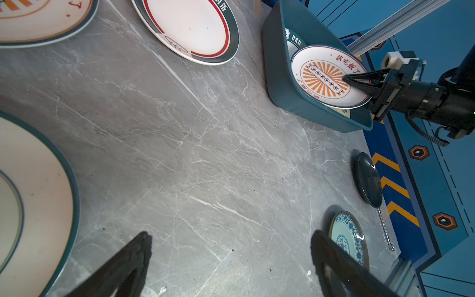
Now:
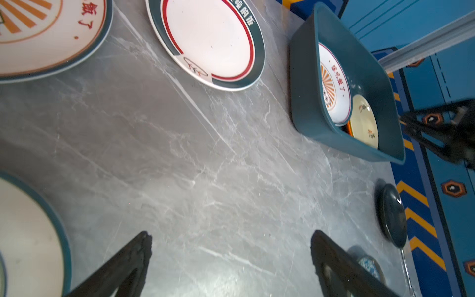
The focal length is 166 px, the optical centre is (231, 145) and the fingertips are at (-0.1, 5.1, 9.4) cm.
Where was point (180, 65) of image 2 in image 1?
[162, 41]
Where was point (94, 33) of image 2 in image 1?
[83, 12]
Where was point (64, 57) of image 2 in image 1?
[57, 31]
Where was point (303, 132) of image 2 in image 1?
[280, 105]
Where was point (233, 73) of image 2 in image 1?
[211, 52]
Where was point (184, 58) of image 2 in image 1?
[165, 37]
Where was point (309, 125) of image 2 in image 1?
[284, 98]
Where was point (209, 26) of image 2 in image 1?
[186, 11]
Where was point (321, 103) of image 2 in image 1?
[290, 75]
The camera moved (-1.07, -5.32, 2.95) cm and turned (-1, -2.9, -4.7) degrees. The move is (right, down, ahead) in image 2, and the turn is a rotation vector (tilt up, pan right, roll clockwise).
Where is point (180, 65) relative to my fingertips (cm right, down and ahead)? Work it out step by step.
Match in image 1: (162, 41)
Lens distortion: small, but non-square pixels can throw off triangulation
Estimated depth: about 19.5 cm
Right of the camera: about -5.9 cm
Down from the camera: about -8.8 cm
Offset = (right, down, depth) - fingertips = (-5.9, -8.8, 19.5) - (-0.1, 5.1, 9.4) = (-5.8, -13.9, 10.1) cm
Between the fingers? no
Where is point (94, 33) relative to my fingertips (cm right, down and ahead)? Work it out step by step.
Match in image 1: (83, 12)
Lens distortion: small, but non-square pixels can throw off triangulation
Estimated depth: about 15.8 cm
Right of the camera: about -13.1 cm
Down from the camera: about -10.0 cm
Offset = (right, down, depth) - fingertips = (-13.1, -10.0, 15.8) - (-0.1, 5.1, 9.4) = (-13.0, -15.1, 6.4) cm
Between the fingers? no
